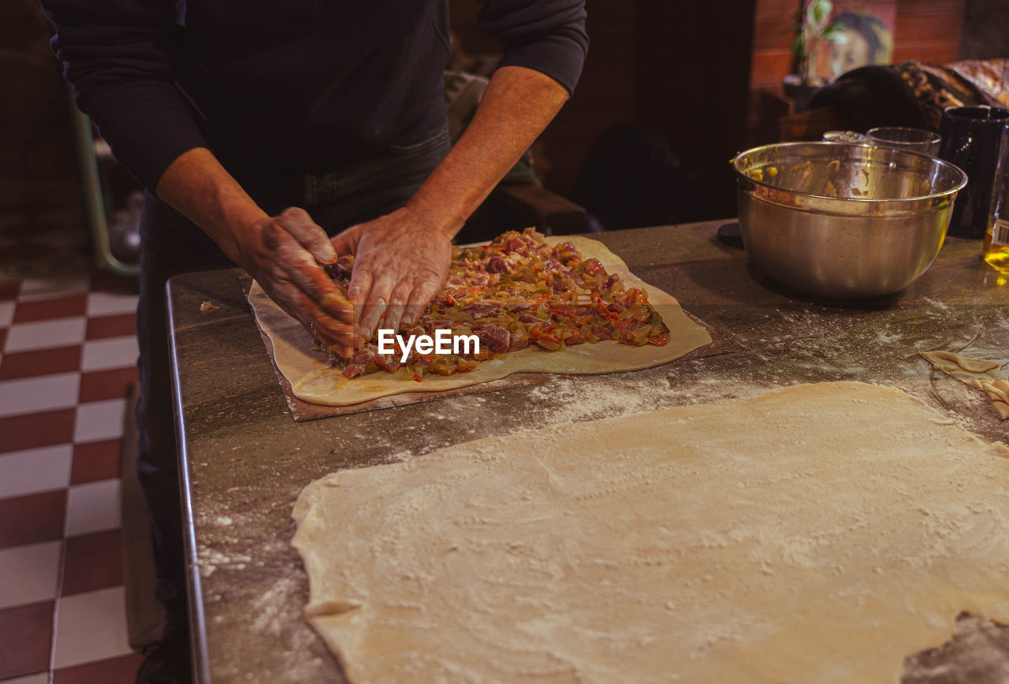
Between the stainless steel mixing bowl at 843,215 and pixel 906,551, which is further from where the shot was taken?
the stainless steel mixing bowl at 843,215
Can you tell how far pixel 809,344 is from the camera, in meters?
1.311 m
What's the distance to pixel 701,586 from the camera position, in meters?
0.963 m
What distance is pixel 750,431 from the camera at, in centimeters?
113.8 cm
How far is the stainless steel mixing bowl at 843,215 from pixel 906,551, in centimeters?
46.3 cm
